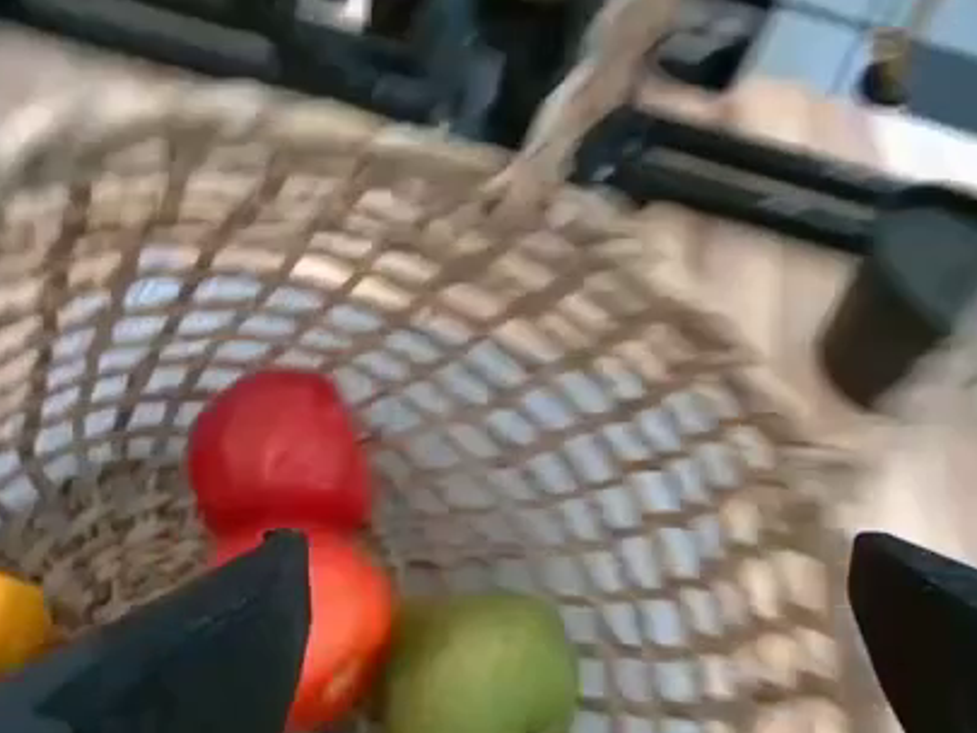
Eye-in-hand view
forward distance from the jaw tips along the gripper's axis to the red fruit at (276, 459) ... 17.6 cm
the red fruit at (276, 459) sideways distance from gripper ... 10.4 cm left
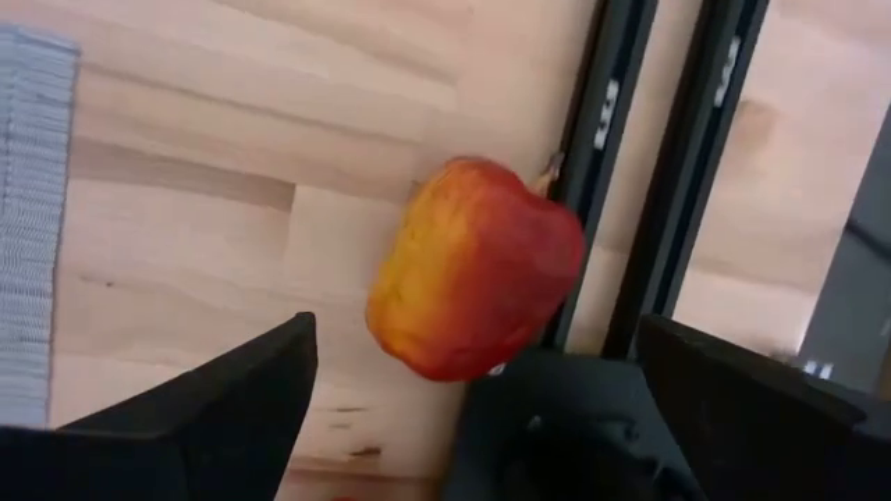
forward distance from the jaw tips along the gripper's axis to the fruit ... 4.2 cm
